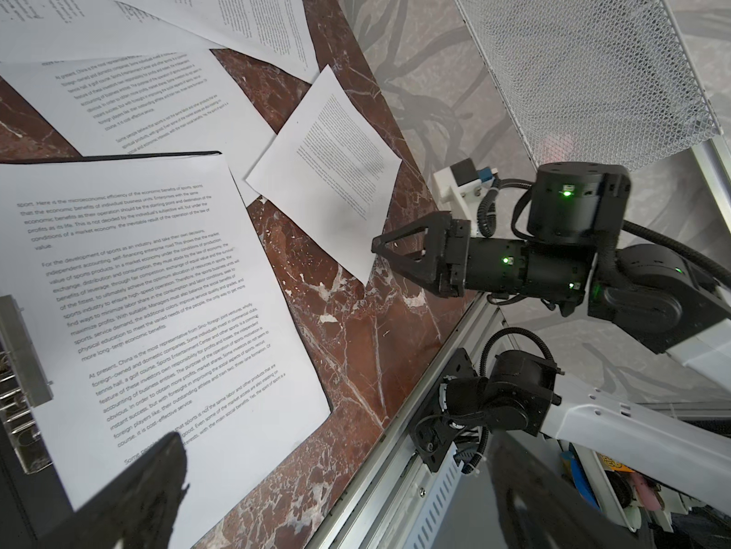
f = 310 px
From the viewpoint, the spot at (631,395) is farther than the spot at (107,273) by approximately 42.5 centimeters.
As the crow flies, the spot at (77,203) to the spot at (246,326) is 17.0 centimeters.
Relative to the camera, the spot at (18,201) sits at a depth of 20.2 centimeters.
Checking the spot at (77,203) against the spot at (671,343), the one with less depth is the spot at (77,203).
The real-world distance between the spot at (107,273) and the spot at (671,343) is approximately 47.1 centimeters.
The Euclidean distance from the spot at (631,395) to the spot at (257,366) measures 72.9 centimeters.
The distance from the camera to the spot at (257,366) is 29.8 centimeters.
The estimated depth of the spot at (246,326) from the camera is 30.1 centimeters.
